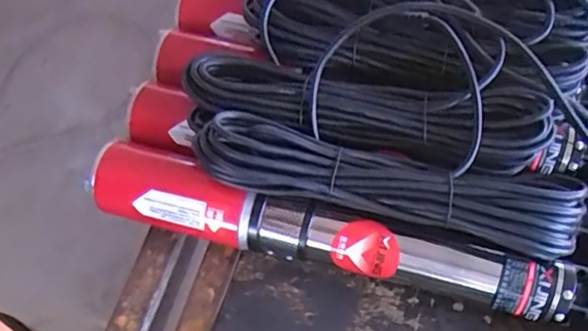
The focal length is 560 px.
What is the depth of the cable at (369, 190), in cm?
50.1
